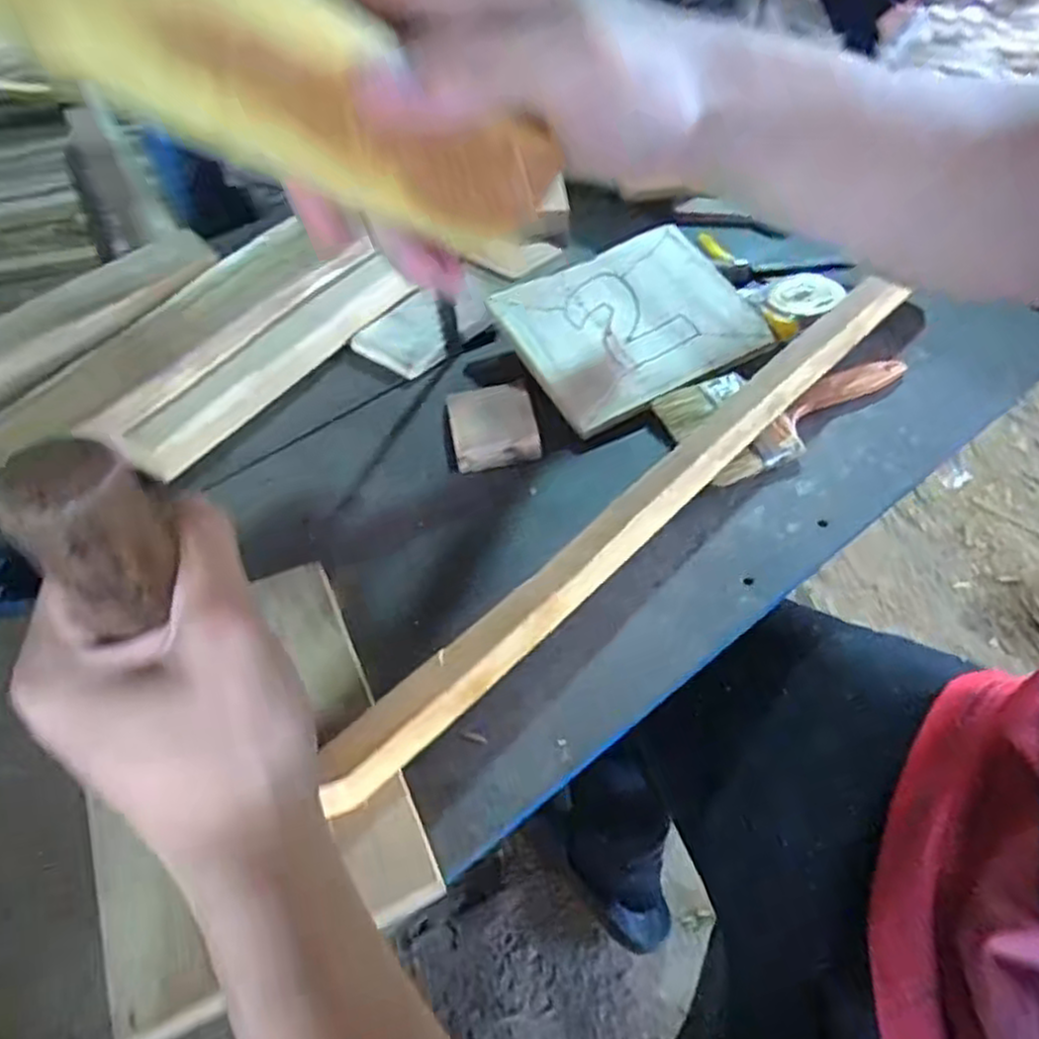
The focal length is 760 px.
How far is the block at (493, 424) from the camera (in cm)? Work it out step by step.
Edge pixels: (449, 436), (536, 418)
True size ≈ 6.5 cm
Size in pixels = √((536 − 449)² + (436 − 418)²) = 89 px
Distance = focal length × true size ÷ size in pixels = 760 × 6.5 ÷ 89 = 55.5 cm
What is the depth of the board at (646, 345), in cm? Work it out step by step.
Edge pixels: (530, 372), (726, 278)
True size ≈ 16.9 cm
Size in pixels = √((726 − 530)² + (372 − 278)²) = 217 px
Distance = focal length × true size ÷ size in pixels = 760 × 16.9 ÷ 217 = 59.2 cm
